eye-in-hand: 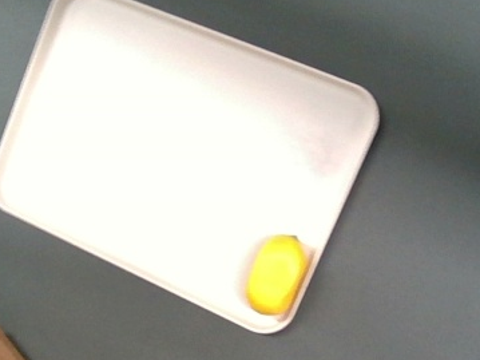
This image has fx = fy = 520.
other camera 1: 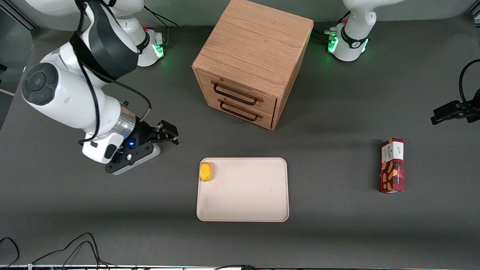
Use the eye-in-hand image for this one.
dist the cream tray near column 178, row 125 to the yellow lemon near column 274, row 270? 19.1 centimetres
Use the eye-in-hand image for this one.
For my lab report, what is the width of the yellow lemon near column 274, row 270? 5.1 centimetres
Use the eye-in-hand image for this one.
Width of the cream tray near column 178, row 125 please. 27.1 centimetres
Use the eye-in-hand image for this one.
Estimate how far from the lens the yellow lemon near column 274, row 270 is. 49.6 centimetres
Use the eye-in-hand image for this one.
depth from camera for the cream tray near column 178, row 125 55.2 centimetres
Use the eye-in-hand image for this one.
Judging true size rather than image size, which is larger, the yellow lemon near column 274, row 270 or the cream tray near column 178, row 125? the cream tray
